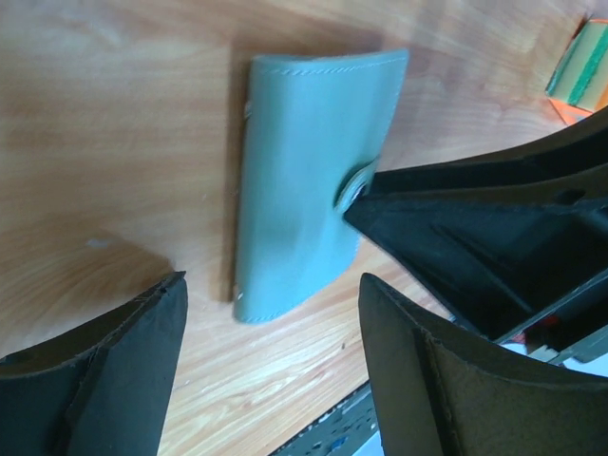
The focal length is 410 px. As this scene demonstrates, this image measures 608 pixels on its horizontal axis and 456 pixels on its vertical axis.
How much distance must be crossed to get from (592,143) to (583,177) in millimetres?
30

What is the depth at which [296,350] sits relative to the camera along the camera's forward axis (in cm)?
24.5

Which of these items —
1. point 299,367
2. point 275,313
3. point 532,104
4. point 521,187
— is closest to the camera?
point 521,187

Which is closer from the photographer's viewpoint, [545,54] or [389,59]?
[389,59]

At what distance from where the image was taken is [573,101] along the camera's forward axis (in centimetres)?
39.1

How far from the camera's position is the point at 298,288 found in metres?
0.185

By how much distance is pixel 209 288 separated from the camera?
16.3cm

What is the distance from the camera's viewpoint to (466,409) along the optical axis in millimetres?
68

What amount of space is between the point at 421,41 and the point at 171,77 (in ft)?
0.442

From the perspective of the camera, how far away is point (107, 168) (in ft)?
0.360

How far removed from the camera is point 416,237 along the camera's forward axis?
17.2 cm

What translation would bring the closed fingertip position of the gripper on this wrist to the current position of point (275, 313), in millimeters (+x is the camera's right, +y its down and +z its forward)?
(0, 19, 34)

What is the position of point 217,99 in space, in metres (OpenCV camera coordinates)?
(-0.027, -0.040, 0.127)

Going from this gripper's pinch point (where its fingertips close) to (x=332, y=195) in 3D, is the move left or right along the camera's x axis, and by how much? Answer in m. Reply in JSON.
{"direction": "right", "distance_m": 0.024}

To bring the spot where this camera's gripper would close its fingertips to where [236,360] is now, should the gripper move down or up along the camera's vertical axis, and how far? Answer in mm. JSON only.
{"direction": "down", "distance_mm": 47}

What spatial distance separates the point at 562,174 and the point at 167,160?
0.502 ft

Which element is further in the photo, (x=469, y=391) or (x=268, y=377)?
(x=268, y=377)

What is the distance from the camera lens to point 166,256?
0.457ft

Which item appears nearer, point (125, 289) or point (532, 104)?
point (125, 289)

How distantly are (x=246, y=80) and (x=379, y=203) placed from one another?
73mm

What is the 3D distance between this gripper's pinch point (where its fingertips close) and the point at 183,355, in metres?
0.056

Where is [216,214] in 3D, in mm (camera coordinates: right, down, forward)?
(-32, -5, 148)

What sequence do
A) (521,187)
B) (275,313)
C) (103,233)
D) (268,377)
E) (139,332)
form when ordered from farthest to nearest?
(268,377)
(275,313)
(521,187)
(103,233)
(139,332)

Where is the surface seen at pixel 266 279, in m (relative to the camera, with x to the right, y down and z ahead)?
(-0.016, 0.021, 0.166)

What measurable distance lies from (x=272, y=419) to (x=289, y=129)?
0.665ft

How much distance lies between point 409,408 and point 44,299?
10.2 centimetres

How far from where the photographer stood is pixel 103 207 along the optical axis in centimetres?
11.4
